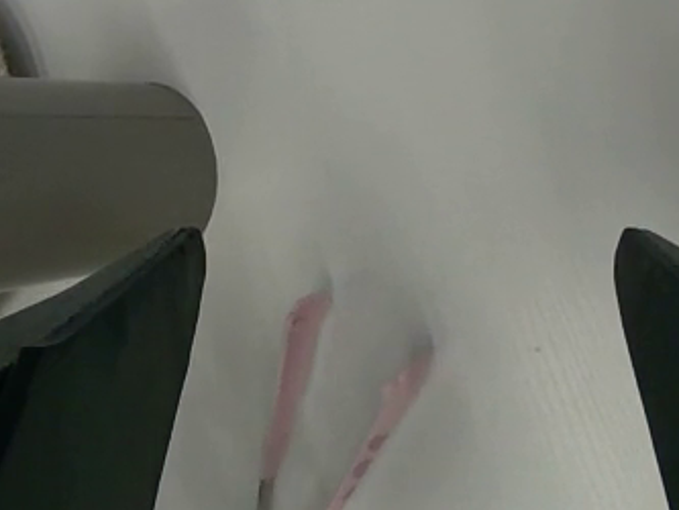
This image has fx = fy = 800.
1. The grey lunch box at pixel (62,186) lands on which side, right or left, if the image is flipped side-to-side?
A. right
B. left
A. right
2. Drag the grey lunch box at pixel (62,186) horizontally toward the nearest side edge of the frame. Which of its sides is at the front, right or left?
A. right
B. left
B. left
